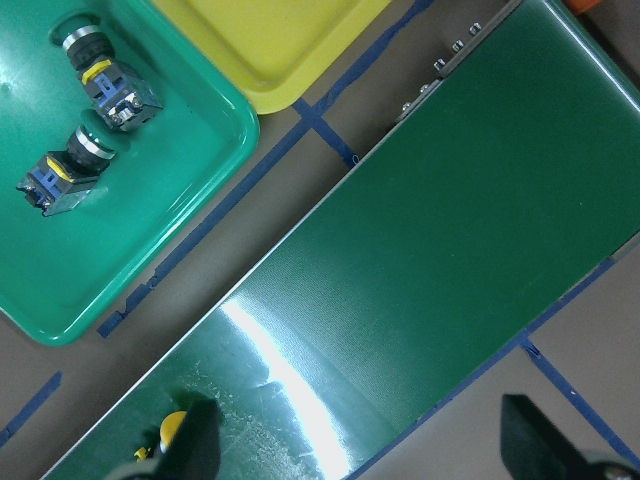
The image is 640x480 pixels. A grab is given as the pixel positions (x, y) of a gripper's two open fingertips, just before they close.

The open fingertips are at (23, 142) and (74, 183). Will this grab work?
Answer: No

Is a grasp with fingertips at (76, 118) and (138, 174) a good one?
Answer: Yes

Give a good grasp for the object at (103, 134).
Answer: [[74, 125], [138, 172]]

